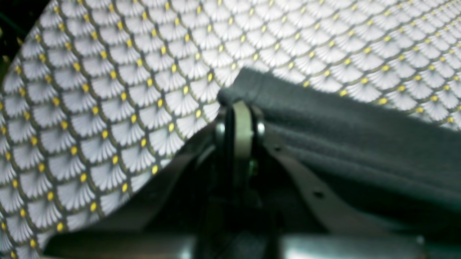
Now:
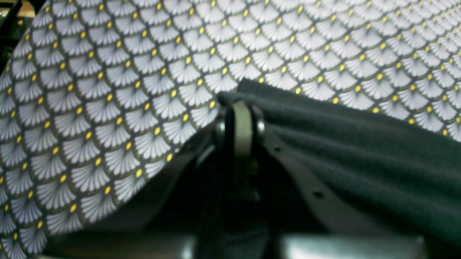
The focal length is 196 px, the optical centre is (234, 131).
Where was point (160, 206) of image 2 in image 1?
on the gripper
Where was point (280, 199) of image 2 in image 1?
on the gripper
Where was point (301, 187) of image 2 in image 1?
on the gripper
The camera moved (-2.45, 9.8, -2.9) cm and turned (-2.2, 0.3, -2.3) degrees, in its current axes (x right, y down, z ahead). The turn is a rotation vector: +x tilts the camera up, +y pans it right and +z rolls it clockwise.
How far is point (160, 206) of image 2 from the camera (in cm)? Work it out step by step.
Same point in image 1: it moves with the camera, so can't triangulate
Depth ≈ 5.6 cm
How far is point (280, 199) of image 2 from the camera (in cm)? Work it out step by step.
Same point in image 1: it moves with the camera, so can't triangulate
Depth ≈ 7.7 cm
